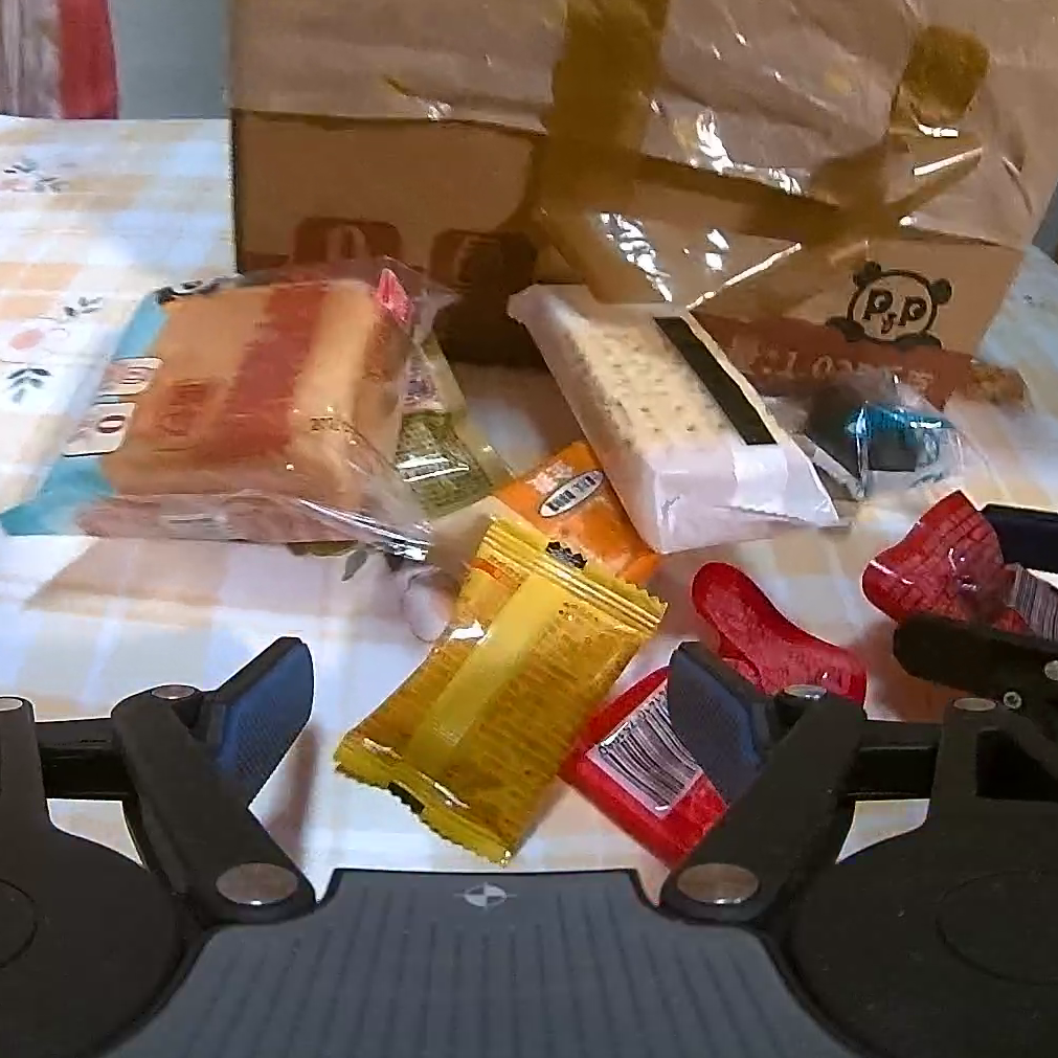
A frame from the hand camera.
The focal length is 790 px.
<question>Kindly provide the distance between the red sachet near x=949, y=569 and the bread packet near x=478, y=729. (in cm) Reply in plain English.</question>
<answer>The straight-line distance between the red sachet near x=949, y=569 and the bread packet near x=478, y=729 is 13.1 cm.</answer>
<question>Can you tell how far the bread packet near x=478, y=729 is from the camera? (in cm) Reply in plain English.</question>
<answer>Along the camera's viewing axis, the bread packet near x=478, y=729 is 15.6 cm out.</answer>
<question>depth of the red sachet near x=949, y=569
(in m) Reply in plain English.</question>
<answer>The estimated depth of the red sachet near x=949, y=569 from the camera is 0.182 m.</answer>
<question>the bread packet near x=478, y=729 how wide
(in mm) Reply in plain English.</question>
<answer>The span of the bread packet near x=478, y=729 from edge to edge is 36 mm.</answer>
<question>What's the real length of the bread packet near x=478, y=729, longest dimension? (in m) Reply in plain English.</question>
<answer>The true length of the bread packet near x=478, y=729, not its pixel size, is 0.068 m.</answer>
